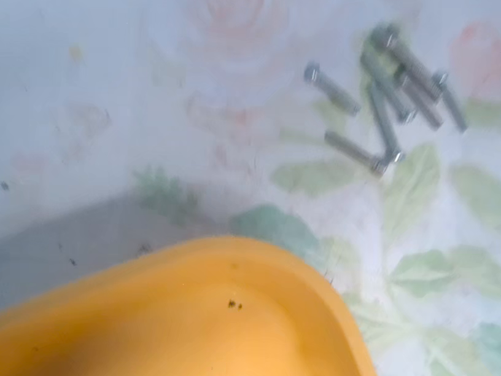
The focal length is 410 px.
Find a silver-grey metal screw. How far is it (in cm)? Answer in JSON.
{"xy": [315, 75], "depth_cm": 22.3}
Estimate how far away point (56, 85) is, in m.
0.202
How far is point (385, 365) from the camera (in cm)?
20.5
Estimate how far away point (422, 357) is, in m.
0.208
